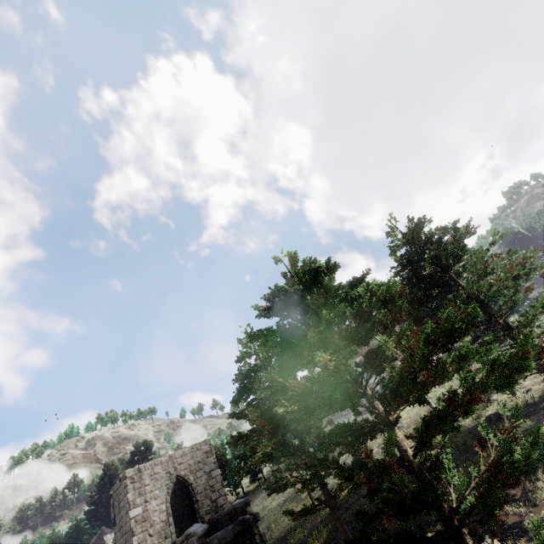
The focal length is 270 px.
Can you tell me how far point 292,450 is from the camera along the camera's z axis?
19.2 feet

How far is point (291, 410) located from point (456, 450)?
16690mm

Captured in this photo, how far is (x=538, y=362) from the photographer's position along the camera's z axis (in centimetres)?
1177

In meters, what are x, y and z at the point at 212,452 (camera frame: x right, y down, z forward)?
(-4.44, 13.58, 20.45)

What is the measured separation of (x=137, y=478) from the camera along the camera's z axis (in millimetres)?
17172

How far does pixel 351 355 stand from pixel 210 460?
20522 millimetres

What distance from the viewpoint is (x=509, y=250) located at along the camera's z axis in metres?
13.2

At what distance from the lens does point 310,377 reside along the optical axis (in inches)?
184

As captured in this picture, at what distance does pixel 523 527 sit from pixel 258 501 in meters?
39.9

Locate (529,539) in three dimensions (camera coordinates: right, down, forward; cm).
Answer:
(726, 755, 768)

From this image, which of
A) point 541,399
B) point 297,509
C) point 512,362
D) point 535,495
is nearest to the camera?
point 512,362

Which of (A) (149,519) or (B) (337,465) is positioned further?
(A) (149,519)

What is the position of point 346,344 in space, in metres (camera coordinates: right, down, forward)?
(1.80, 1.76, 6.58)

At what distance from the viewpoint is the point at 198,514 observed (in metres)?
17.5

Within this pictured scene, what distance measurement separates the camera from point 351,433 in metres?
6.59

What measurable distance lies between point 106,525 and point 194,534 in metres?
46.0

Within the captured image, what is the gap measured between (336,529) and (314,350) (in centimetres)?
1675

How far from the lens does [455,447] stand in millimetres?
15453

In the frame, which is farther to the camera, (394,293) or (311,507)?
(311,507)

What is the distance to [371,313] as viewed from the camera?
20.6 ft

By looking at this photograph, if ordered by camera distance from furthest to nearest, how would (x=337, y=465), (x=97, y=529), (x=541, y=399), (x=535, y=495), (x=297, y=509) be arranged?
(x=97, y=529) → (x=297, y=509) → (x=541, y=399) → (x=535, y=495) → (x=337, y=465)

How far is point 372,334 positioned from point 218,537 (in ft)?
43.6
